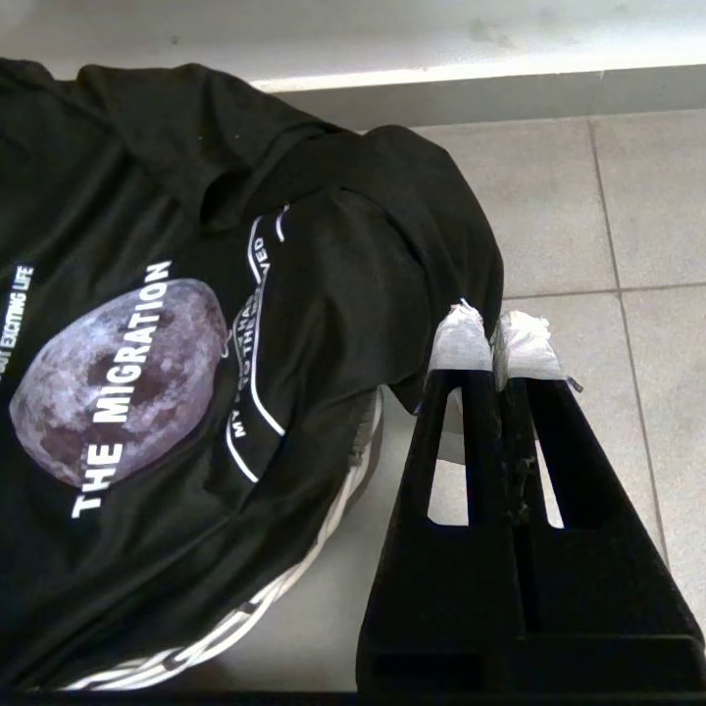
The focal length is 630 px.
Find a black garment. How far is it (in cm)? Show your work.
Location: (43, 209)
Endpoints: (153, 70), (153, 651)
Apparent span = 651 − 70 = 581 px
Real span ≈ 31.2 cm
Depth = focal length × real span ÷ apparent span = 630 × 31.2 ÷ 581 = 33.8 cm
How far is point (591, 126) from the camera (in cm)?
75.9
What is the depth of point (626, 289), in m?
0.69
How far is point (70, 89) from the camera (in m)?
0.38
